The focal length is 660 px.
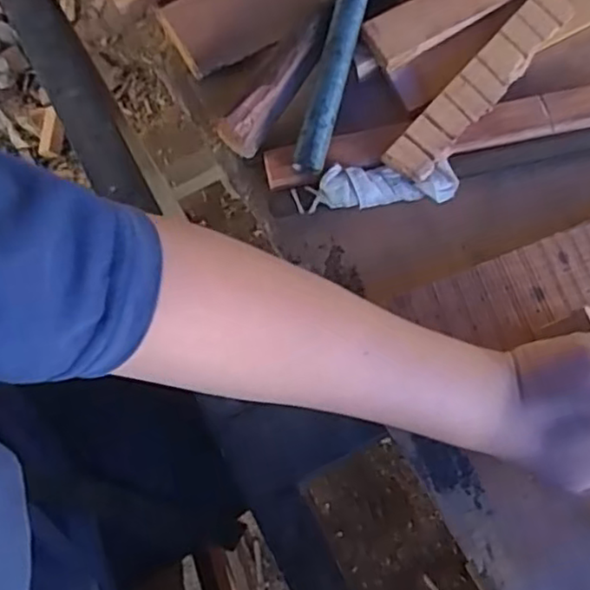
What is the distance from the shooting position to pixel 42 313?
254 mm

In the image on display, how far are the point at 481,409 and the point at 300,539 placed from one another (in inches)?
5.94

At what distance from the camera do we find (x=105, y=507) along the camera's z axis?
47.6cm

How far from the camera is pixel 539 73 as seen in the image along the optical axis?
48.6 centimetres

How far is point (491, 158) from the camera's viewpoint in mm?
465

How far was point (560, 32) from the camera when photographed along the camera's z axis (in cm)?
49.4

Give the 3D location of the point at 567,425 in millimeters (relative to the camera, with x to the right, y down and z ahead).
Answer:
(147, 71, 344)

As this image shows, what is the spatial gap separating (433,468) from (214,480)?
17.8cm

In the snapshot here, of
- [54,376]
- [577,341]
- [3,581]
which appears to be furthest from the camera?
[577,341]

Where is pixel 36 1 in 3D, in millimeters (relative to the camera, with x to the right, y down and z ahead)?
(-210, -241, 574)

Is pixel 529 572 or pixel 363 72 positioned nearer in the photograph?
pixel 529 572

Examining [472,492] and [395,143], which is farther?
[395,143]

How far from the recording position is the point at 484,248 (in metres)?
0.444

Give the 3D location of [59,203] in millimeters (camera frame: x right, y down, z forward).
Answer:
(-87, -34, 260)

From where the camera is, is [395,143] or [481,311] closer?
[481,311]

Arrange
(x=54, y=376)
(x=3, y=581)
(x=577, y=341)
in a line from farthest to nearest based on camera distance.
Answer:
(x=577, y=341) > (x=54, y=376) > (x=3, y=581)

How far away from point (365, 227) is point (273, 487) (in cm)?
18.4

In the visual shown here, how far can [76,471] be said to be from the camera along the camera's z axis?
0.465 m

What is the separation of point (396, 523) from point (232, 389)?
0.788 m

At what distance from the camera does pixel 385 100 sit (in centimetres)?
53.6

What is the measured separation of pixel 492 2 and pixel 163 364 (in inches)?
14.26

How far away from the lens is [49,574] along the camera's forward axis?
37.1 centimetres

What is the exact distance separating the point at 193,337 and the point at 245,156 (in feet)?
0.676
